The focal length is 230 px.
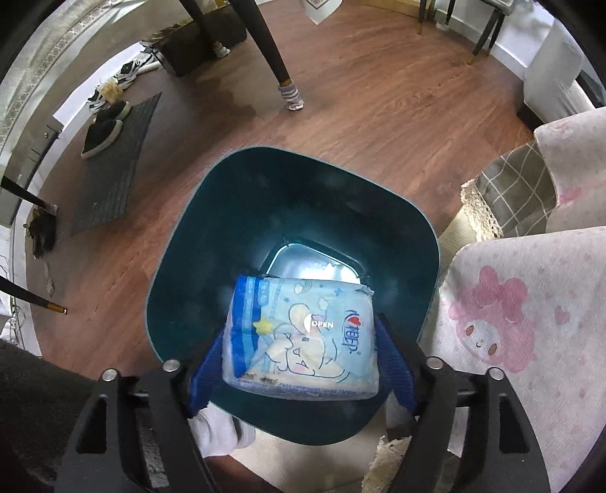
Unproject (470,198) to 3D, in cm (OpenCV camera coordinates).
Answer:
(24.2, -8.3, 26.4)

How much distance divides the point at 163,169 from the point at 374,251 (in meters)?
0.598

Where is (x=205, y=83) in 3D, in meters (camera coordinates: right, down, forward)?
(-0.349, -0.623, 0.614)

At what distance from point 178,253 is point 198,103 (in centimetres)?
67.4

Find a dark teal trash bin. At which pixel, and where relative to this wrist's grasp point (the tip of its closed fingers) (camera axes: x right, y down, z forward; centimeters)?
[182, 273], offset (-12.3, -1.9, 8.5)

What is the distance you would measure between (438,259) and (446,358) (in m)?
0.081

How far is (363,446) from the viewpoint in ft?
1.195

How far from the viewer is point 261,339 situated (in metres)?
0.095

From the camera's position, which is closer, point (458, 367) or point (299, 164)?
point (458, 367)

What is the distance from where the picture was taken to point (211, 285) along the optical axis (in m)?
0.284

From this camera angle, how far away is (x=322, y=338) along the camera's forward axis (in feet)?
0.315

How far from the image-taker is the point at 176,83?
642 mm

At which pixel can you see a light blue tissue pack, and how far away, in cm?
[303,338], 9.6 cm

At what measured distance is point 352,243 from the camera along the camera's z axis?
368 mm

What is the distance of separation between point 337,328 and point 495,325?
0.085 m

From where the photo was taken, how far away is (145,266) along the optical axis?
0.494 metres

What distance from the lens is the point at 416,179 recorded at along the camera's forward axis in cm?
47.4

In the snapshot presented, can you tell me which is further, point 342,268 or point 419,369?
point 342,268

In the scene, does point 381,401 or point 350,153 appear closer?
point 381,401
